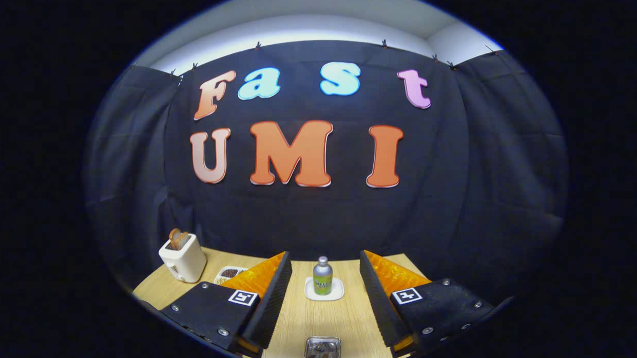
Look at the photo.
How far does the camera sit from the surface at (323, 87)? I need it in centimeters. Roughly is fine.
That's 64 cm.
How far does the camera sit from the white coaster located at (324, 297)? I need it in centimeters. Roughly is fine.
That's 42 cm.
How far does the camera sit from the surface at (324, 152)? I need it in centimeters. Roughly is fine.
That's 69 cm.
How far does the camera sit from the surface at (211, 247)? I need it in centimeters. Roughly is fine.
That's 81 cm.
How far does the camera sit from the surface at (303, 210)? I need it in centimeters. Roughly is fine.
That's 74 cm.
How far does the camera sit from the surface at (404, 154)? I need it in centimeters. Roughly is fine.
That's 67 cm.
